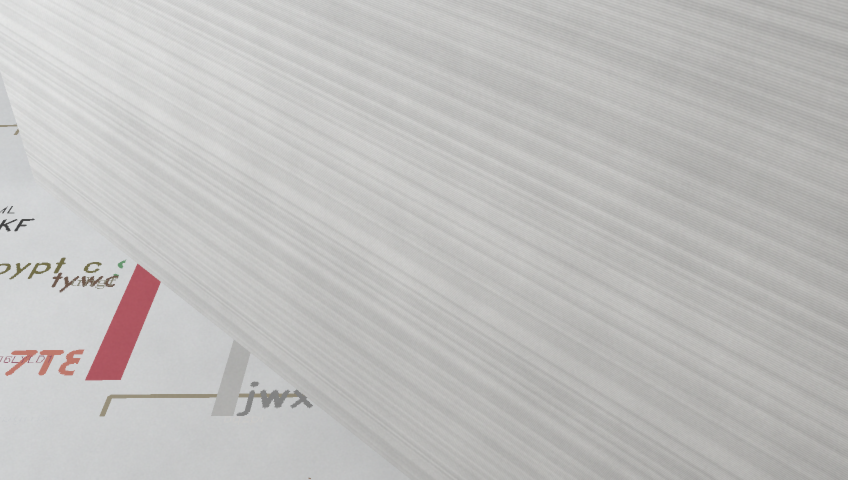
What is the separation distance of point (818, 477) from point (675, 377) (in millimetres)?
31

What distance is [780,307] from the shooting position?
17.4 cm

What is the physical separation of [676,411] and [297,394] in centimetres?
16.0

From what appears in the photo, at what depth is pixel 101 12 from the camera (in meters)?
0.325

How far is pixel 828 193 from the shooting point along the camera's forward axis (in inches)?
6.21

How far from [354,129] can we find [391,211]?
0.021 metres

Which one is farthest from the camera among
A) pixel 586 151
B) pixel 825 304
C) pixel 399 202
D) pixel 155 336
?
pixel 155 336

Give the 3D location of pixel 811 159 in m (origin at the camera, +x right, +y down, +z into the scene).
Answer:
(0.057, -0.012, 0.157)

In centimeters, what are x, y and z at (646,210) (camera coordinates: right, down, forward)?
(3.9, -0.5, 18.8)

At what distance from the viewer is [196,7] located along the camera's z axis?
0.913ft

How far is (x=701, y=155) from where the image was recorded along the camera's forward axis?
0.173m

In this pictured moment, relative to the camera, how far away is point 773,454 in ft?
0.625

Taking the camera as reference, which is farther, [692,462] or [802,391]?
[692,462]

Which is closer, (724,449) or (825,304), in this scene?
(825,304)

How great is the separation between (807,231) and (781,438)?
0.142 feet

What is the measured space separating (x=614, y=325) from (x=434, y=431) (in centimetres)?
8.9

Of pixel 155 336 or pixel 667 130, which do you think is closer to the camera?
pixel 667 130

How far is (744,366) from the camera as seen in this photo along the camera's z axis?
0.611ft

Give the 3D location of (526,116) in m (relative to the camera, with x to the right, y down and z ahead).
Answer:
(0.019, -0.023, 0.200)

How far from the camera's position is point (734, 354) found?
187mm

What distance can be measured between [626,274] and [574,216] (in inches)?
0.58

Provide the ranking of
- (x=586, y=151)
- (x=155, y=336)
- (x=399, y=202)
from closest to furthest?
(x=586, y=151)
(x=399, y=202)
(x=155, y=336)

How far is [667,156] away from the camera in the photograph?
0.178 meters
